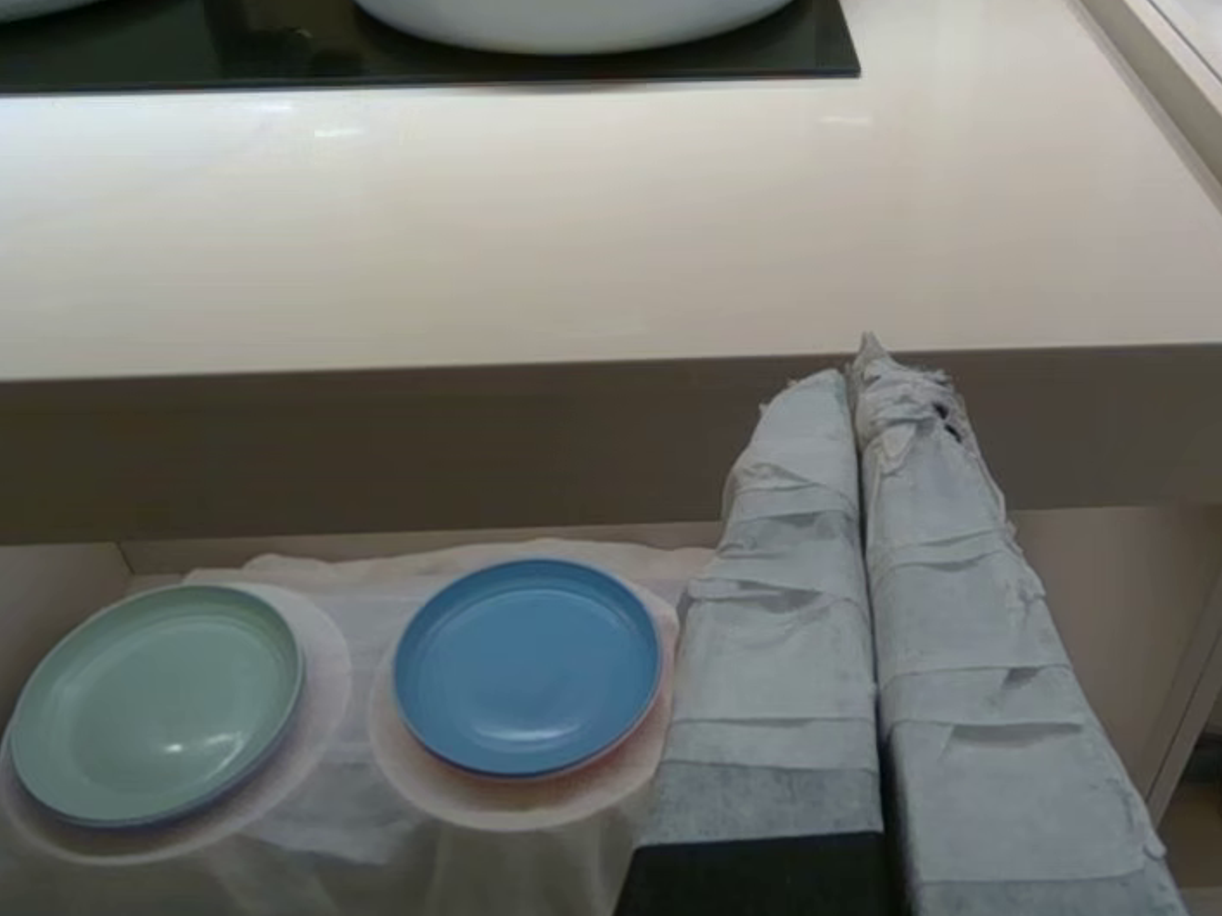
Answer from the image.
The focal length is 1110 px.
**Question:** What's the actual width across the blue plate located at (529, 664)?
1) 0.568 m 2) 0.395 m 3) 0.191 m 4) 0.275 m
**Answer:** 3) 0.191 m

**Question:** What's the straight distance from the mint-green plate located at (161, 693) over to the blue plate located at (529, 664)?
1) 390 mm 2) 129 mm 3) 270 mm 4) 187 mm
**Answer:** 3) 270 mm

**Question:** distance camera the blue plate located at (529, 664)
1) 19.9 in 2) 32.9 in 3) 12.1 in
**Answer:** 2) 32.9 in

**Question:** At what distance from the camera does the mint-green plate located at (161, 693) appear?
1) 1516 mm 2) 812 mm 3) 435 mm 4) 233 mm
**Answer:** 2) 812 mm

